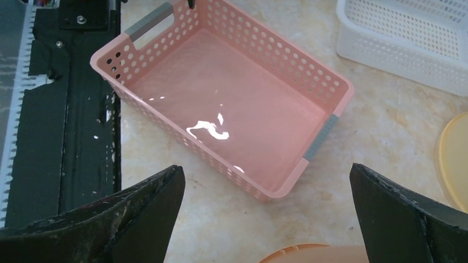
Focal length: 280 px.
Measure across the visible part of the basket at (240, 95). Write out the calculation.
Physical size: about 29.2 cm
Edge pixels: (135, 24), (316, 150)
Size in the image = sqrt((316 - 135)^2 + (150 - 24)^2) = 221 px
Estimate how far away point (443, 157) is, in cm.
46.2
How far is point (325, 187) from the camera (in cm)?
41.8
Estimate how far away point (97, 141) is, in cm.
38.2
